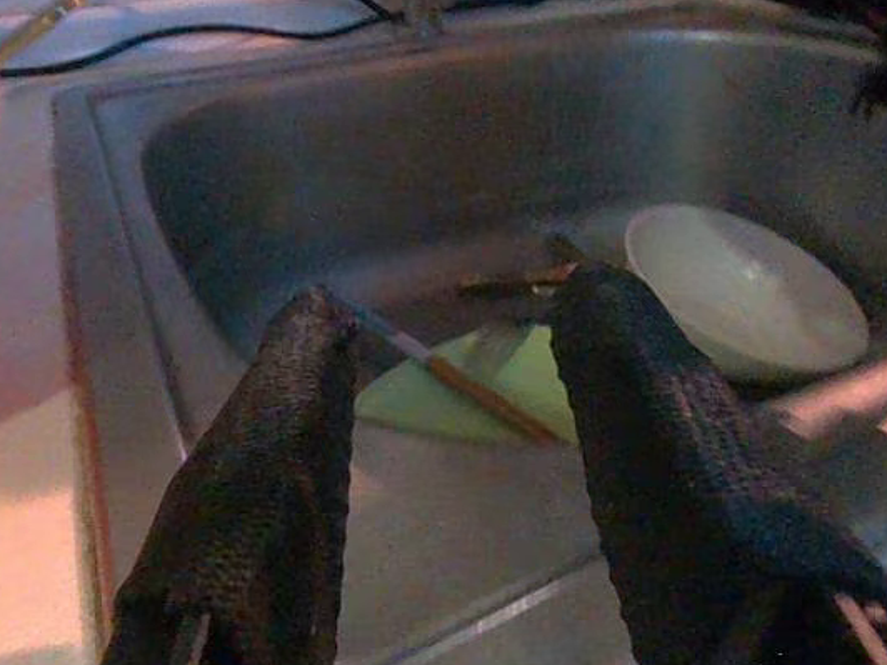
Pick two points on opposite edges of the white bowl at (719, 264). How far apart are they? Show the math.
Real span ≈ 16.6 cm
Opposite edges: (661, 206), (826, 371)
Span in pixels = √((826 − 661)² + (371 − 206)²) = 233 px
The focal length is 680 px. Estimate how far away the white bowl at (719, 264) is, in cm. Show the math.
Depth = focal length × real span ÷ span in pixels = 680 × 16.6 ÷ 233 = 48.4 cm
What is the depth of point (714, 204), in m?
0.552
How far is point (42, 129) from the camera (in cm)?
35.9
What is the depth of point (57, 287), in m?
0.227
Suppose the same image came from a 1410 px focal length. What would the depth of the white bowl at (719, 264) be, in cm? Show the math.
Depth = focal length × real span ÷ span in pixels = 1410 × 16.6 ÷ 233 = 100.5 cm
